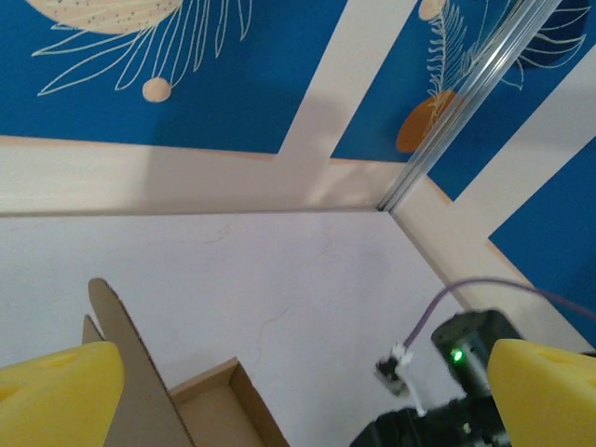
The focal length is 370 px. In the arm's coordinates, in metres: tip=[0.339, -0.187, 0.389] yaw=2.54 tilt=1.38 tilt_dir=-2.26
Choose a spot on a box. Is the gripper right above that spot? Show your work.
Box: at (214, 410)
Spot straight below the gripper: below the picture
Offset right in the picture ≈ 0.045 m
Offset up in the picture ≈ 0.151 m
Picture right, in the arm's axes = (cos(yaw), sin(yaw)) = (cos(2.54), sin(2.54)) = (-0.824, 0.566)
Picture up, in the arm's axes = (-sin(yaw), cos(yaw)) = (-0.566, -0.824)
Move = offset right * picture right + offset up * picture up = 0.045 * (-0.824, 0.566) + 0.151 * (-0.566, -0.824) = (-0.123, -0.099) m
Target = tip + move = (0.339, -0.187) + (-0.123, -0.099) = (0.216, -0.286) m
Distance to move = sqrt((-0.123)^2 + (-0.099)^2) = 0.158 m
Lined up (within 0.02 m)? 0.158 >= 0.02, so no
